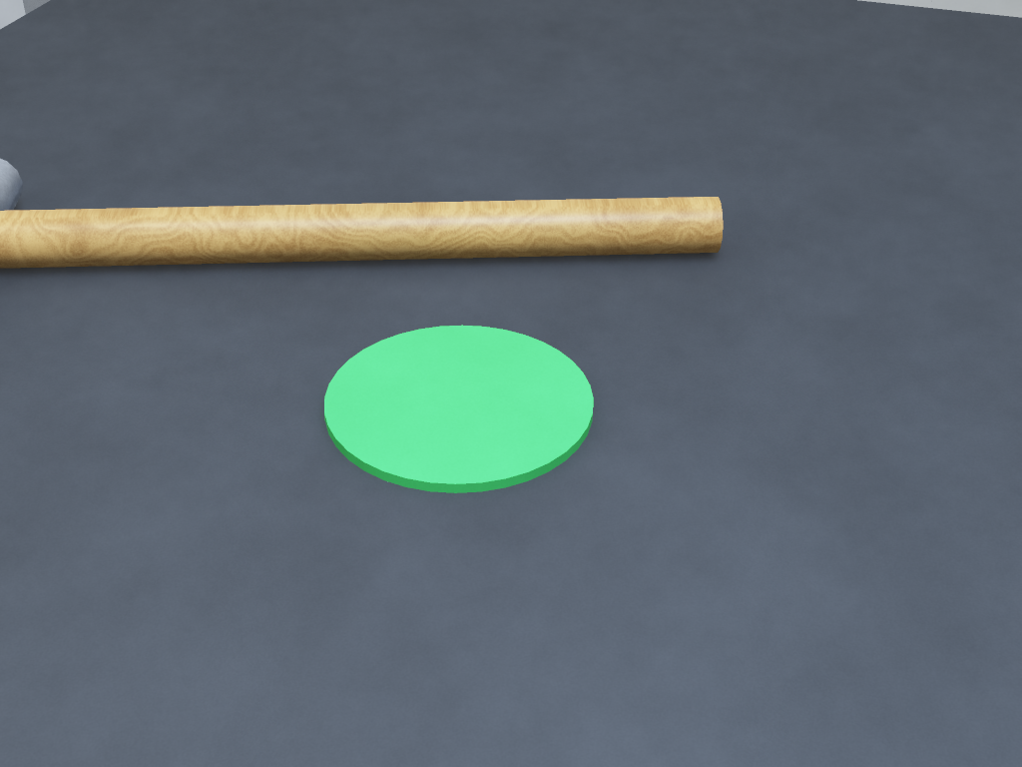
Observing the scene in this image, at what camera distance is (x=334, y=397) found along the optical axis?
0.488 m

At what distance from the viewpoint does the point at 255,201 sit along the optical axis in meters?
0.624

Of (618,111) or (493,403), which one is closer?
(493,403)

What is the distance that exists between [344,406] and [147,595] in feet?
0.353

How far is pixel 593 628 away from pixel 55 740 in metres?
0.157

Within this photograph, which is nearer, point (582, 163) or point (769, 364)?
point (769, 364)

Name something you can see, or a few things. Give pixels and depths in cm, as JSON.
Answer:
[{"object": "coaster", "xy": [458, 408], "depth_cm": 48.3}]

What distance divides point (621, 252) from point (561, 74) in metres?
0.216

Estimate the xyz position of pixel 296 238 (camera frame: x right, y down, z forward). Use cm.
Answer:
(-9.1, -6.2, 56.0)

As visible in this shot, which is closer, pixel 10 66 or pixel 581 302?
pixel 581 302

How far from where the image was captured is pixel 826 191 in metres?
0.639

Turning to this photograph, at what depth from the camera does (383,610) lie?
1.327ft

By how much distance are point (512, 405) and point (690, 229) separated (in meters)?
0.136

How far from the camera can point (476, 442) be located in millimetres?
467

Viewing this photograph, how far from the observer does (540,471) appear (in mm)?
458

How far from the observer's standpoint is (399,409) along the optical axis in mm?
482

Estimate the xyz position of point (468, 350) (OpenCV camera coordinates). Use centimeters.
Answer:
(-1.7, -1.3, 51.5)

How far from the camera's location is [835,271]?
0.576 m
